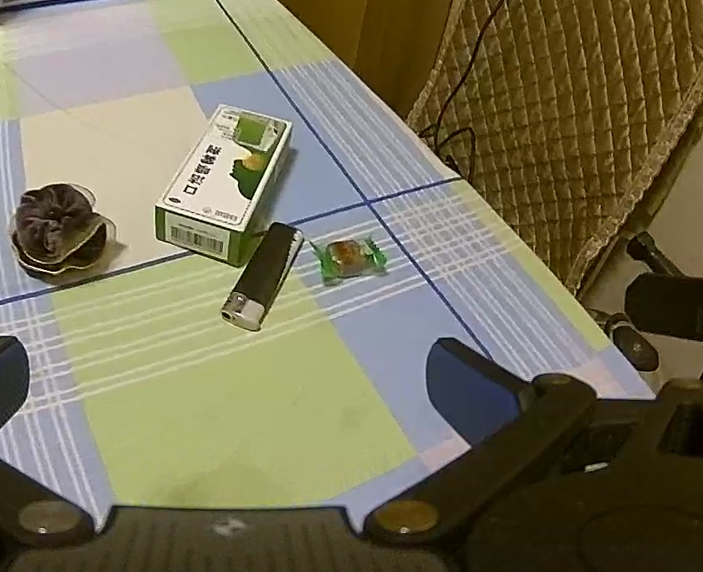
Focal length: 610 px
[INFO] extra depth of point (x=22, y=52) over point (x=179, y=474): 19cm
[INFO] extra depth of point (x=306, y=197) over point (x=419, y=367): 7cm
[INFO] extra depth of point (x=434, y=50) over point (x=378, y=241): 65cm
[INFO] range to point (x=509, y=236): 44cm
